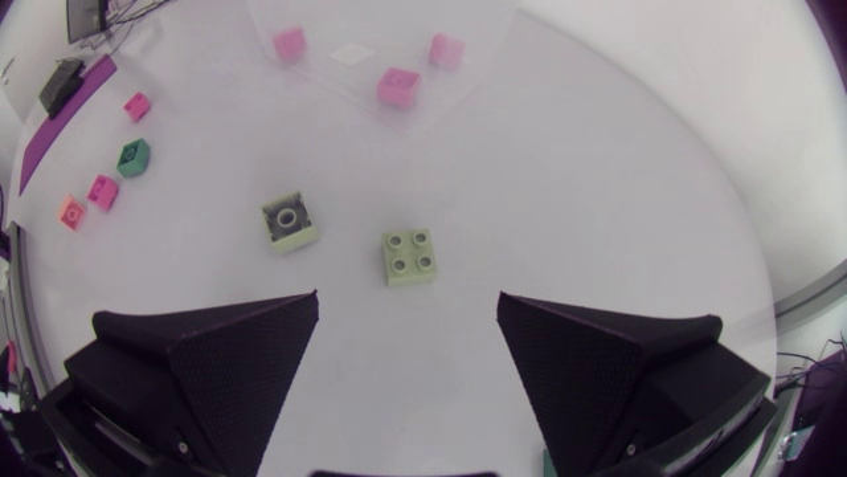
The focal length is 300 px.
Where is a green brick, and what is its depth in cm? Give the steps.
Position in the image: (406, 245)
Edge pixels: (405, 231), (412, 282)
Size in the image = sqrt((412 - 405)^2 + (282 - 231)^2) = 51 px
Real size ≈ 3.3 cm
Distance = focal length * real size / size in the image = 300 * 3.3 / 51 = 19.4 cm
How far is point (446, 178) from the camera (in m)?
0.24
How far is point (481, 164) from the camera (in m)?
0.25
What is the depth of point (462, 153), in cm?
25.4
